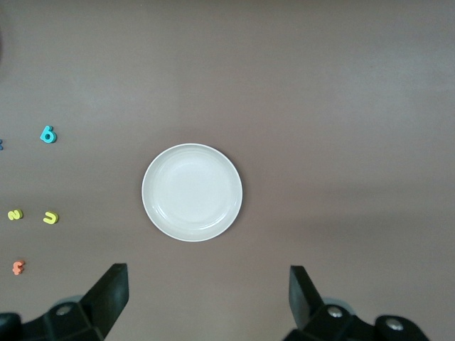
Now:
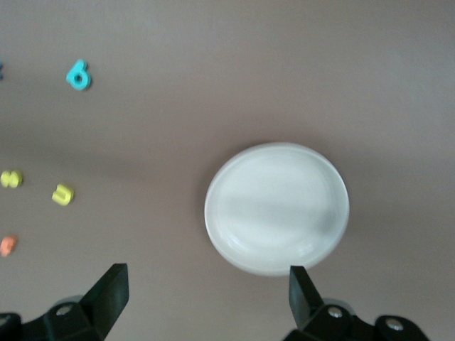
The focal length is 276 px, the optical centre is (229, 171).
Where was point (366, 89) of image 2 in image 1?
[226, 98]
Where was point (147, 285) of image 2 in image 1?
hidden
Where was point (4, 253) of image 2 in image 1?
[17, 272]
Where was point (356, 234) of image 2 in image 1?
[259, 199]
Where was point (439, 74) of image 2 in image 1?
[268, 78]
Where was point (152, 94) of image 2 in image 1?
[95, 135]
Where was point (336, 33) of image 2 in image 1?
[195, 70]
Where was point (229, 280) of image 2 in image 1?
[180, 258]
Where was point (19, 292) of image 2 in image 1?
[30, 305]
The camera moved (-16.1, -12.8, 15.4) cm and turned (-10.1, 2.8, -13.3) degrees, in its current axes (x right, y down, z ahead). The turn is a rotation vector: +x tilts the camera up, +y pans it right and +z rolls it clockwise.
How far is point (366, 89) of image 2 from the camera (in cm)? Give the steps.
In image 1: (226, 98)
Lens distortion: small
With the camera's turn undone = (226, 98) rotated by (10.1, -2.8, 13.3) degrees = (236, 43)
Shift in x = 236 - 366 = -130 px
Pixels from centre = 236 - 229 = 7 px
Depth = (focal length * move right - pixels from centre * move ahead) / shift = (276 * (-16.1) - 7 * 15.4) / (-130) = (-4443.6 - 107.8) / (-130) = -4551.4 / (-130) = 35.0 cm
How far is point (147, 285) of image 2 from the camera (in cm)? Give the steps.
In image 1: hidden, so can't triangulate
Depth: about 45.5 cm
